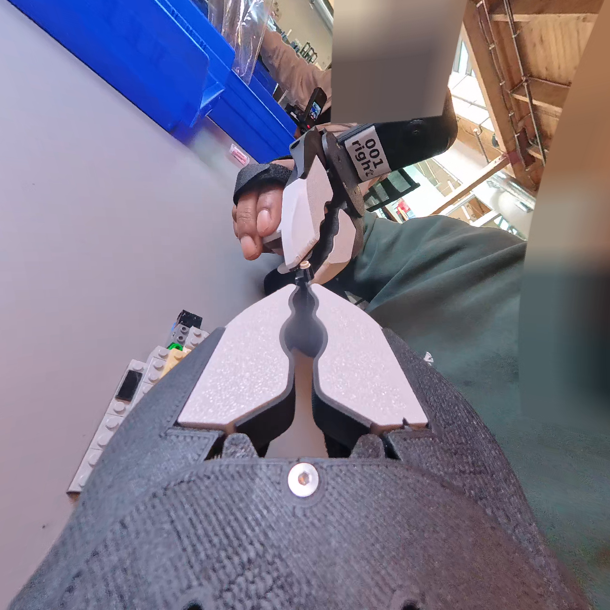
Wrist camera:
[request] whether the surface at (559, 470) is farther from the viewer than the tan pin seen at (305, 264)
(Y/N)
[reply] Y
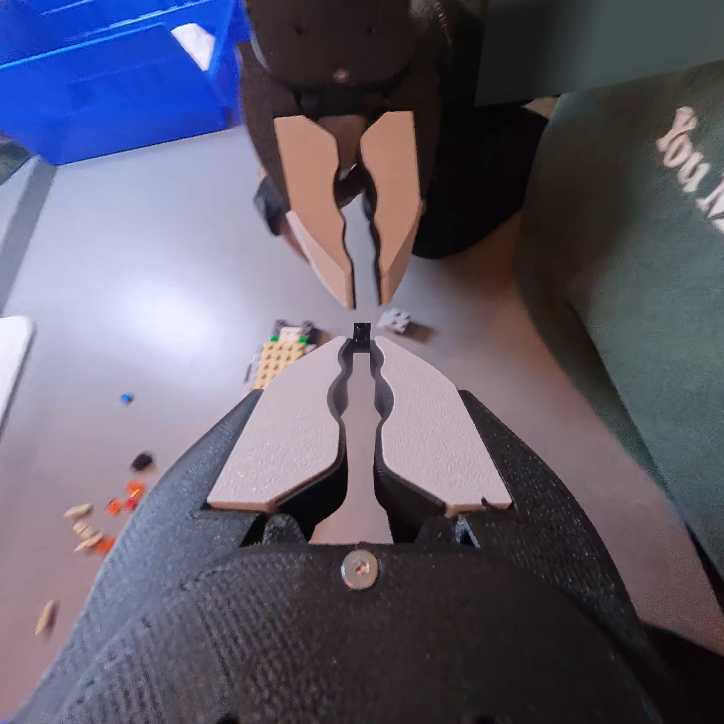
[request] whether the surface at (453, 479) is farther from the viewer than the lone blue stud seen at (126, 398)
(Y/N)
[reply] N
